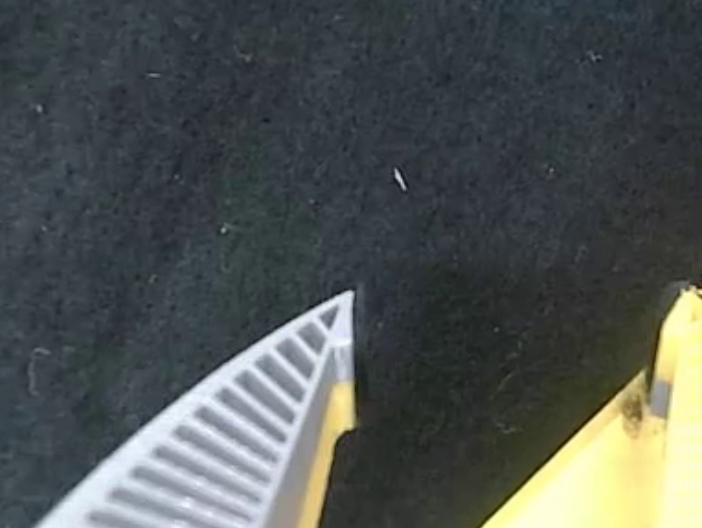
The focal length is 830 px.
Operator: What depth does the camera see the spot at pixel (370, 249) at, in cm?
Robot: 14.8
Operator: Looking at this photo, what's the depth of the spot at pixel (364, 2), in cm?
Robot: 14.6
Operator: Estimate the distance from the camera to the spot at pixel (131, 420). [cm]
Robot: 14.8
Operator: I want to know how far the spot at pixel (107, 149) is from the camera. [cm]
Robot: 14.5
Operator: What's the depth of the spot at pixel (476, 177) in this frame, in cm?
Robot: 14.8
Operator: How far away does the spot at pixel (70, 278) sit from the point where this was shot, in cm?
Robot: 14.6
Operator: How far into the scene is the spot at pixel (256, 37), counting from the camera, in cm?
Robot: 14.5
